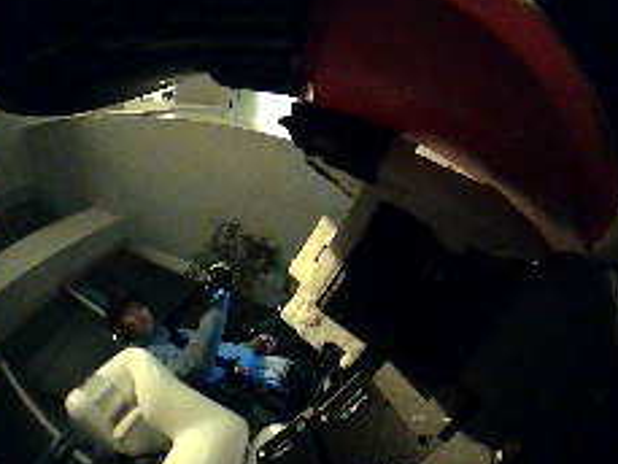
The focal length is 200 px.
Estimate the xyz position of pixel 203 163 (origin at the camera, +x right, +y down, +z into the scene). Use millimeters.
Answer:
(-956, -678, 1713)

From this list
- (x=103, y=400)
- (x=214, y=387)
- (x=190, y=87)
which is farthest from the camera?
(x=190, y=87)

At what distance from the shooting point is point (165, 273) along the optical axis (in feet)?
7.401

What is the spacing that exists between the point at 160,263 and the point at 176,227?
2.300 ft

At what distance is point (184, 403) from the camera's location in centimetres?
17.7

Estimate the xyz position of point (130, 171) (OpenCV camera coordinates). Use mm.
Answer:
(-2003, -786, 1755)

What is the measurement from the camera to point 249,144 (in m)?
1.625

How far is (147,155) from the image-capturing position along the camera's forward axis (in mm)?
1668

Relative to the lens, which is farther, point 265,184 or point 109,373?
point 265,184

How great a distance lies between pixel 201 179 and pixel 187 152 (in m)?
0.298

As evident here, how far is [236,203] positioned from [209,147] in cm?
59.5

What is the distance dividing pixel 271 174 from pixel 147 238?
6.622 feet

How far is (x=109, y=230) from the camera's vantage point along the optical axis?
192.7 cm

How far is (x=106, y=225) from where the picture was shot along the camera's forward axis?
1868 mm

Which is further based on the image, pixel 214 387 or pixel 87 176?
pixel 87 176

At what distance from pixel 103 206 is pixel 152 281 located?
4.716 feet

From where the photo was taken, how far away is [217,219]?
1998 millimetres

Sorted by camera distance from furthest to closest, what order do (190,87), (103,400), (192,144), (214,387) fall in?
1. (190,87)
2. (192,144)
3. (214,387)
4. (103,400)

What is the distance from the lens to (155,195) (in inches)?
74.99

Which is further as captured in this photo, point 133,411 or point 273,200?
point 273,200

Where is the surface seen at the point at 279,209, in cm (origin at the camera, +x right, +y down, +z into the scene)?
(-26.9, -21.7, 189.2)

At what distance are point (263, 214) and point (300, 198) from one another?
15.81 inches

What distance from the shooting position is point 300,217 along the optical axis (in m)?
1.916
